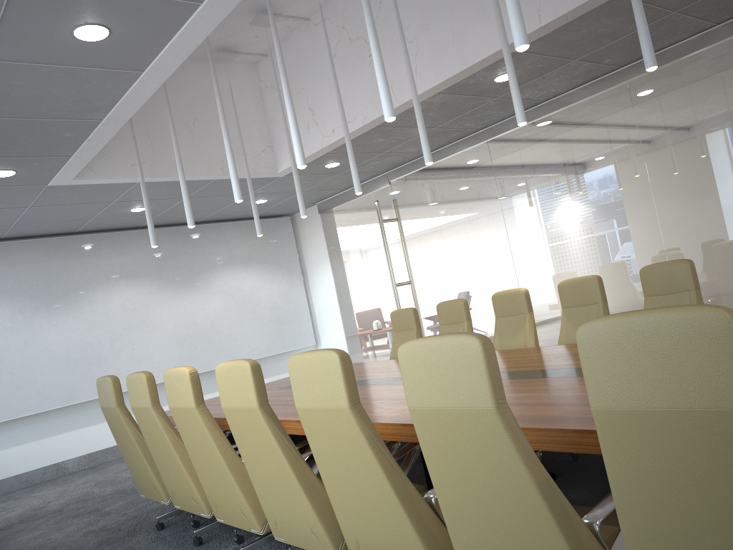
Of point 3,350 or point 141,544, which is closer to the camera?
point 141,544

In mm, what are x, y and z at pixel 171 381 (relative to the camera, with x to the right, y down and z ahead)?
(-1286, 701, 4185)

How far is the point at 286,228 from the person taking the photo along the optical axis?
11991 millimetres

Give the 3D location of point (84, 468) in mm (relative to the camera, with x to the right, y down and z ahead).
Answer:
(-4164, 2845, 9361)

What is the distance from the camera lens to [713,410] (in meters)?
1.56

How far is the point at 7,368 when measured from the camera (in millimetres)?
8782

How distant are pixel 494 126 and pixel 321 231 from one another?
4.31 m

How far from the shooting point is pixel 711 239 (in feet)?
21.2

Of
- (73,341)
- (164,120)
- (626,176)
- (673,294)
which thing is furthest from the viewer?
(73,341)

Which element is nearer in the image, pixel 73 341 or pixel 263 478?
pixel 263 478

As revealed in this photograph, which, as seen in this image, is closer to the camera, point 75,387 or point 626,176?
point 626,176

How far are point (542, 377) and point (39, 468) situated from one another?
312 inches

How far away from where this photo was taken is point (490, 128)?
27.4 feet

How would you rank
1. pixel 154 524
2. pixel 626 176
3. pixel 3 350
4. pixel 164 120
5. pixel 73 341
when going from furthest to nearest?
pixel 73 341
pixel 3 350
pixel 164 120
pixel 626 176
pixel 154 524

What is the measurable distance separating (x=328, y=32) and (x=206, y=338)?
5.59 meters

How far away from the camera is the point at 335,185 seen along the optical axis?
10239 millimetres

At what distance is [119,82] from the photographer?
463cm

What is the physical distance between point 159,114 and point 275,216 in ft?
15.2

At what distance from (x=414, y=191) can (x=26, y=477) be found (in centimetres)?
688

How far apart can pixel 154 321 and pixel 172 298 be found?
490 millimetres

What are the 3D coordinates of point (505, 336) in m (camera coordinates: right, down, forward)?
(1.38, 0.61, 6.34)

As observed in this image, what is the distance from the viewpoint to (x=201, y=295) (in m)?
10.7

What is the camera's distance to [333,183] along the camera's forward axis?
10040 millimetres
